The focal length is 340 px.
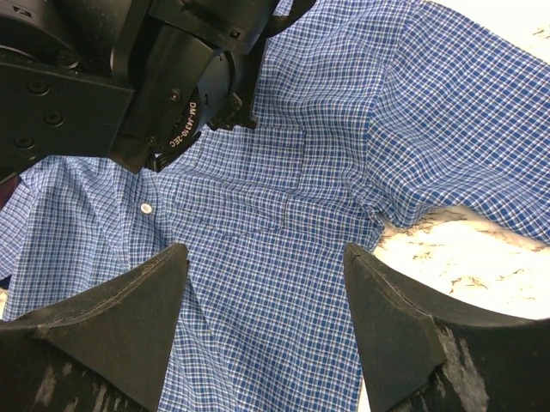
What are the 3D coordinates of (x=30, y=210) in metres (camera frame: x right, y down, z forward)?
(-0.299, 0.004, 0.404)

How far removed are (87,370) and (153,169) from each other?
0.13m

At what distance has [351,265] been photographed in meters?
0.13

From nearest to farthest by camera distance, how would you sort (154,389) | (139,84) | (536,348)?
(536,348), (154,389), (139,84)

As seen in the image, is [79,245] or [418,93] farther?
[79,245]

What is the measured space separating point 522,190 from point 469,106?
0.253ft

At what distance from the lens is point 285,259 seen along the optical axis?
305 mm

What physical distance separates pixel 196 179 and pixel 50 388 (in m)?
0.30

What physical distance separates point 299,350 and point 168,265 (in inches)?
7.18

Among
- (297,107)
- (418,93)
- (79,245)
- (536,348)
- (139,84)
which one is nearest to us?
(536,348)

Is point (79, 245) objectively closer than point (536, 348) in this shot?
No

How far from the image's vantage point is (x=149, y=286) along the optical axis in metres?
0.10

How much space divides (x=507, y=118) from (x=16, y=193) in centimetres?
54.7

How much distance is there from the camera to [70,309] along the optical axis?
0.08 meters

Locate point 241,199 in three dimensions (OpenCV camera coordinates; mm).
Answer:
(-35, -8, 332)

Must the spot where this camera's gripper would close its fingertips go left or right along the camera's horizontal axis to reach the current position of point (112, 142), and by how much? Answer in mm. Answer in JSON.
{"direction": "left", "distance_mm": 61}

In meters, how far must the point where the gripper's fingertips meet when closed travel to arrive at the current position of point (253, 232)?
0.17

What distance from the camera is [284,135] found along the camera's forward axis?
1.081ft

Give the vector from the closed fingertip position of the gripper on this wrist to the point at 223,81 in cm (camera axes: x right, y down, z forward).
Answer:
(-2.4, -9.1, 4.2)

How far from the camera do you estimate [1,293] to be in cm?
47.3

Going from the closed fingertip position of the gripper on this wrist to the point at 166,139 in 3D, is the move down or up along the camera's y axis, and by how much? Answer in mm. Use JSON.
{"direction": "up", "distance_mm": 53}

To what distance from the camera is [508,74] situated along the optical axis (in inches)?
10.27

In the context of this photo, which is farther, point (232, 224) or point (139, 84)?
point (232, 224)

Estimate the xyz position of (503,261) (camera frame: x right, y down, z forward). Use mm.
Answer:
(165, 39, 244)

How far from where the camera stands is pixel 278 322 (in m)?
0.29

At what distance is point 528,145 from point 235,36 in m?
0.23

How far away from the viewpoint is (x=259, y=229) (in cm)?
32.0
